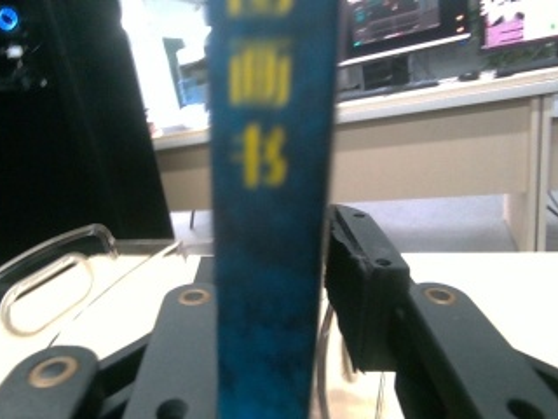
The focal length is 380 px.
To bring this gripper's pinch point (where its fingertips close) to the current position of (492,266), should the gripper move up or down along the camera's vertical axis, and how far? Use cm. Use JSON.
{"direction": "down", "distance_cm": 5.6}

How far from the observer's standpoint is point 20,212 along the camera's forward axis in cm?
126.6

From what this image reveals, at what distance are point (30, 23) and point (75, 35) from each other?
6.03 inches

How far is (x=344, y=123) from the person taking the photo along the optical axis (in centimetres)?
153.5

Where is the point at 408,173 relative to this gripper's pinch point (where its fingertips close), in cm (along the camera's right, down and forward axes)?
(51.1, -14.9, 142.0)

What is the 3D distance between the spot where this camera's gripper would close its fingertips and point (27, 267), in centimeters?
25.1

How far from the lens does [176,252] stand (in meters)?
0.315

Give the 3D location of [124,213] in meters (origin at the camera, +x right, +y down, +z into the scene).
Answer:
(-0.613, 0.017, 1.473)

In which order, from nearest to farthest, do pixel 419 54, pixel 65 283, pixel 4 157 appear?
pixel 65 283
pixel 4 157
pixel 419 54

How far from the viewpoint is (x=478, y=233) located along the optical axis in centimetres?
192.1

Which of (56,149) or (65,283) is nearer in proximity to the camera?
(65,283)

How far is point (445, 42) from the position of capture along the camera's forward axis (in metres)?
1.680

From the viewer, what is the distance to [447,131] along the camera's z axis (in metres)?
1.432

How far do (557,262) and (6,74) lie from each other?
1558mm

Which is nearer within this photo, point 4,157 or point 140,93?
point 4,157

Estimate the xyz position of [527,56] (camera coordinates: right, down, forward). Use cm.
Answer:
(99.5, -61.3, 156.4)

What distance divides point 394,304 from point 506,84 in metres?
1.514

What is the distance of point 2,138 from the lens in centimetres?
122.5

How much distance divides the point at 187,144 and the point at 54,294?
1560mm

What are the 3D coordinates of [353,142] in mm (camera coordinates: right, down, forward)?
(299, -273, 1556)

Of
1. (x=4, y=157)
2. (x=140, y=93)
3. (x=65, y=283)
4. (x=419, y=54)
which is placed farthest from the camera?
(x=419, y=54)

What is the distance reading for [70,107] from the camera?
4.379 ft

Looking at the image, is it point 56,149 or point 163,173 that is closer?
point 56,149

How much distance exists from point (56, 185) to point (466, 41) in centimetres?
177.5

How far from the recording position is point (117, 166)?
4.688 feet

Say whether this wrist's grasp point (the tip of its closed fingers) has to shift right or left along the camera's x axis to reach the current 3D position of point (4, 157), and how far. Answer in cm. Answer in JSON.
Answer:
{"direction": "left", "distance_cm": 93.2}

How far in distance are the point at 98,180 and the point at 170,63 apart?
89.57 inches
